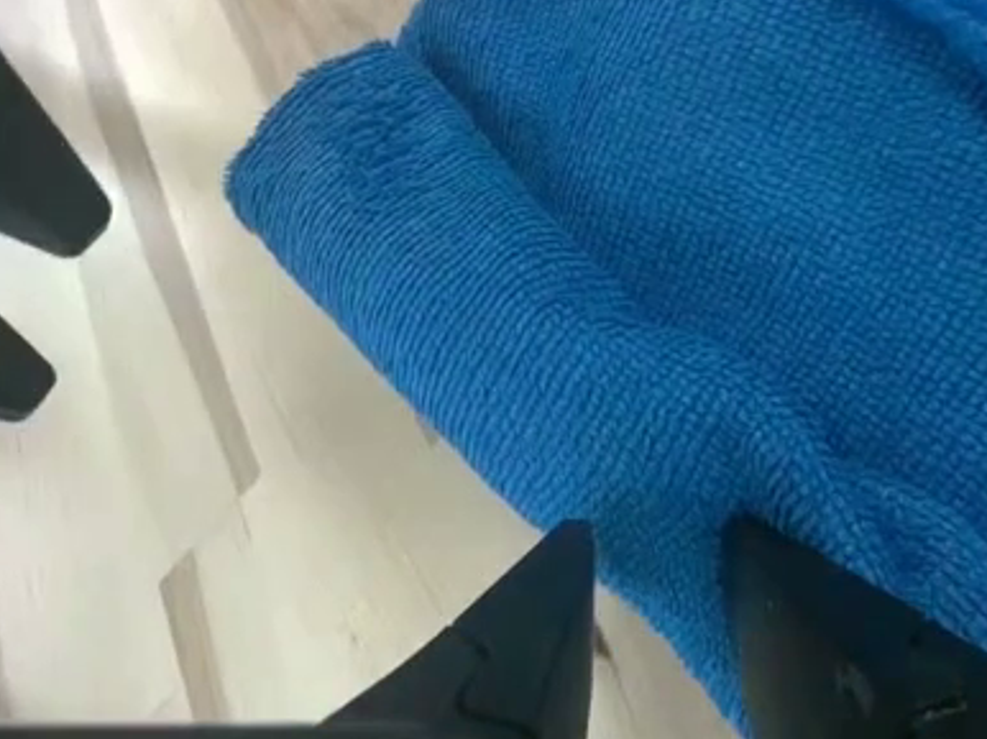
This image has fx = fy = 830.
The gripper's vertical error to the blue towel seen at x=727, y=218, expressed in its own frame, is 3.8 centimetres up.
